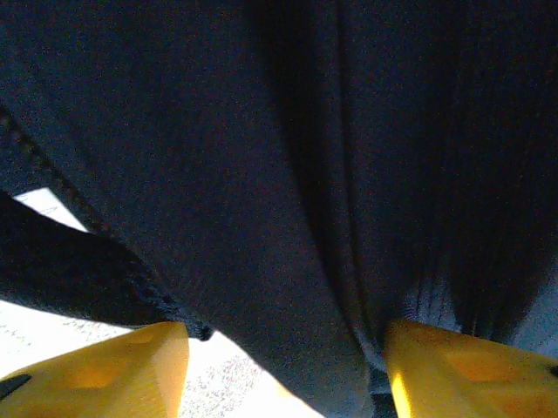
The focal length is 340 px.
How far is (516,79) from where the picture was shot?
0.242 feet

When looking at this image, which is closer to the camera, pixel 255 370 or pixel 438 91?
pixel 438 91

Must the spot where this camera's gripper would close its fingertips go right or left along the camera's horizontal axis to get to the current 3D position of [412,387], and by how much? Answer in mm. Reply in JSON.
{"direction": "right", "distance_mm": 28}

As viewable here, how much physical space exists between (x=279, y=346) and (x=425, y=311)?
0.047 metres

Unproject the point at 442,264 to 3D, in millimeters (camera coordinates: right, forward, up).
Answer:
(47, 99, -16)

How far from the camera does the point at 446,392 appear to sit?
62 millimetres

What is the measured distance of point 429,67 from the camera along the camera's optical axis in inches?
2.95

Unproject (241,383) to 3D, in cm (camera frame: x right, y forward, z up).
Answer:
(-2.5, 20.9, -10.8)

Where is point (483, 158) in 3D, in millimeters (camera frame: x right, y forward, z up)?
(50, 84, 13)

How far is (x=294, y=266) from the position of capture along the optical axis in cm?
9.7

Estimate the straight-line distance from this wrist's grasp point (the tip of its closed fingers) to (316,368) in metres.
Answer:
0.026

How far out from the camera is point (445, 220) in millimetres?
93

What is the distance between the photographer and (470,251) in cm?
9.7

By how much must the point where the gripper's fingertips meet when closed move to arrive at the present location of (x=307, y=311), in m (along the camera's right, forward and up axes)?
(0.006, 0.008, 0.004)

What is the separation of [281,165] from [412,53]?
0.128 feet

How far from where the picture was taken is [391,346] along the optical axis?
0.294ft

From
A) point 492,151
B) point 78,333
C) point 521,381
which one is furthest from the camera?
point 78,333

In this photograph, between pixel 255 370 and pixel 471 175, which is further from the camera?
pixel 255 370

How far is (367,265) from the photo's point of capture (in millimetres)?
97

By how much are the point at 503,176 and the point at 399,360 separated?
0.175ft

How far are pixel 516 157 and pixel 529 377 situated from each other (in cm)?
5.0

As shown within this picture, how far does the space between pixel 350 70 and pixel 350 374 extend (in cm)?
9.4

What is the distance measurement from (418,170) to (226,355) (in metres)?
0.152

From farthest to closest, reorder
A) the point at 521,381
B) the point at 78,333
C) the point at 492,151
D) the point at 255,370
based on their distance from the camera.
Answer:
the point at 255,370 > the point at 78,333 > the point at 492,151 > the point at 521,381

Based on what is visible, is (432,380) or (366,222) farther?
(366,222)

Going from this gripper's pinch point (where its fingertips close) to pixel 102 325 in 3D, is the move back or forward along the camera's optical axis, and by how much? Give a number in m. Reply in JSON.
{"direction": "forward", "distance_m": 0.047}

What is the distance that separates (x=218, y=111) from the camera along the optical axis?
0.079 meters
